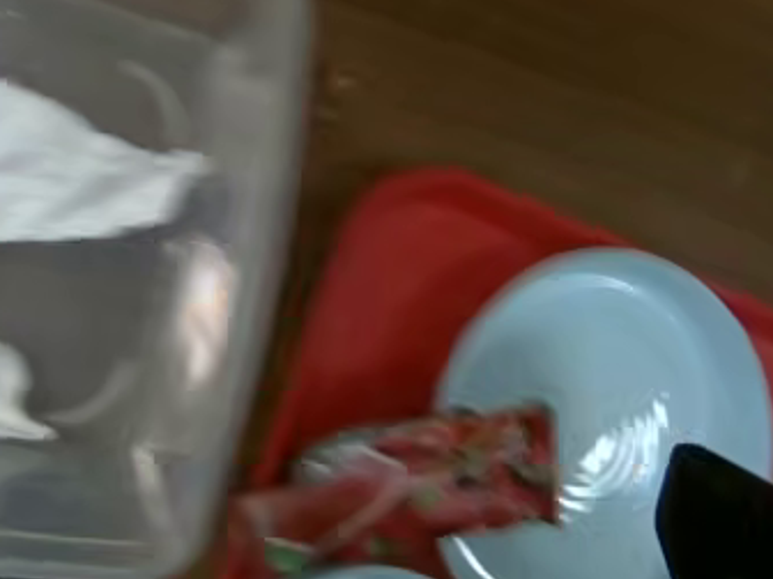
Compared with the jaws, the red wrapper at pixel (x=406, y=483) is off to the right.
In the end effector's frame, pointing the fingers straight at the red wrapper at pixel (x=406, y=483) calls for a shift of 0.041 m right and 0.151 m down.
